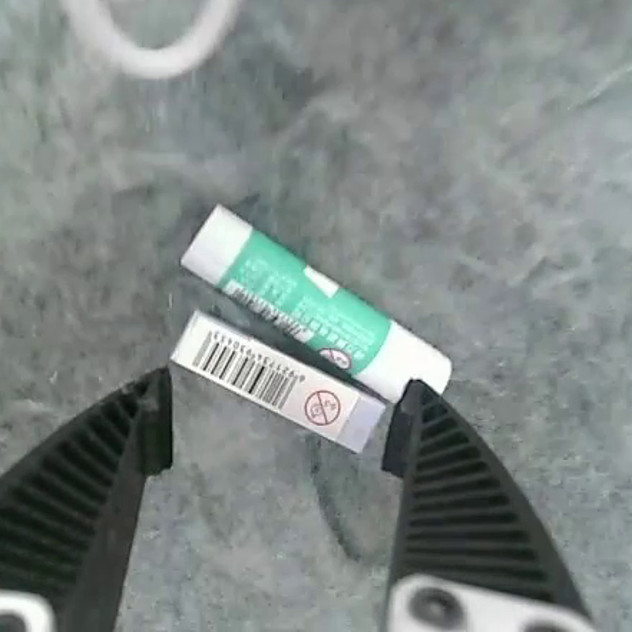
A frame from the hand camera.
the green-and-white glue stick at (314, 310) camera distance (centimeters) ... 17.5
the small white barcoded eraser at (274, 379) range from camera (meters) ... 0.176
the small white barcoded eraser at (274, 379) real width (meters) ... 0.016
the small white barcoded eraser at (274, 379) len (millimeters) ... 59
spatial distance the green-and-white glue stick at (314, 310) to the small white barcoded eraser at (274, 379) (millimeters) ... 22
